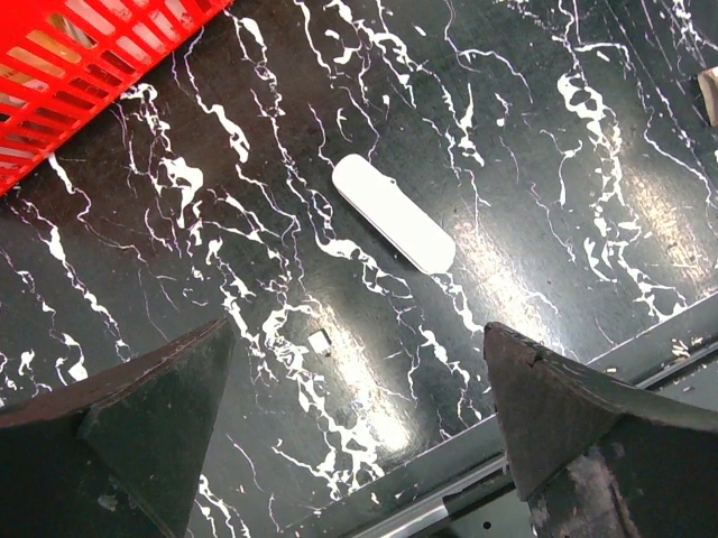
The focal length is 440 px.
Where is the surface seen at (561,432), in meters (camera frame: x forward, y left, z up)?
(0.091, -0.042, -0.033)

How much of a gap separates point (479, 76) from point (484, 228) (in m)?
0.118

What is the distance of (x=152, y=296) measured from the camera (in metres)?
0.360

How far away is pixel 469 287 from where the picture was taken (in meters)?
0.343

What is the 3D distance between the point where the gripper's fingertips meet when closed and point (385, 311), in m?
0.200

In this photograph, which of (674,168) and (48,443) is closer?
(48,443)

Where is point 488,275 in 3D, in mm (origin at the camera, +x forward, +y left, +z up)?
(341, -100, -2)

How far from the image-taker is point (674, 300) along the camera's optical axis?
1.090 ft

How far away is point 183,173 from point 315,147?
4.37 inches

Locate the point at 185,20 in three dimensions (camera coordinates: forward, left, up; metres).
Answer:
(0.324, 0.131, 0.189)

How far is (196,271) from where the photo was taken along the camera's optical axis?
1.172 ft

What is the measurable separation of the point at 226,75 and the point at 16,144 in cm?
16.1

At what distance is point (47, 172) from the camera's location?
1.194 feet

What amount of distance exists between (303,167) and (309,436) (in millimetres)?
217

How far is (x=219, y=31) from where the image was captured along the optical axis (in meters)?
0.351

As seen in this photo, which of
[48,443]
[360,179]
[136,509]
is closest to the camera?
[48,443]

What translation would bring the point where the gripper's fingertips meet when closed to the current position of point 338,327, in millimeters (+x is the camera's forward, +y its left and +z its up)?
(201, 16, -24)

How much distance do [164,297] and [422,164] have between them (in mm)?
236

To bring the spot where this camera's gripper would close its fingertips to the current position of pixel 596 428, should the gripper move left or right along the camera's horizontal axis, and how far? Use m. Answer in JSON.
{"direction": "right", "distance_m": 0.044}

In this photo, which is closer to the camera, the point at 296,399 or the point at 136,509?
the point at 136,509

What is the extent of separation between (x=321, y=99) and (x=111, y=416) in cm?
31.6

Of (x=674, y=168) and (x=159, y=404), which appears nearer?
(x=159, y=404)

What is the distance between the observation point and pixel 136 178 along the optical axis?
1.177ft

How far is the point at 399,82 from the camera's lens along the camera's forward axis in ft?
1.123

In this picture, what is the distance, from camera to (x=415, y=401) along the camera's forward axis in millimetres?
348

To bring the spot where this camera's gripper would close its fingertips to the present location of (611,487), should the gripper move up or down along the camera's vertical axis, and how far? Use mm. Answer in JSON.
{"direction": "down", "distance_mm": 17}

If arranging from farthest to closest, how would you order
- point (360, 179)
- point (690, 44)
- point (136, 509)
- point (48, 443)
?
point (690, 44) → point (360, 179) → point (136, 509) → point (48, 443)
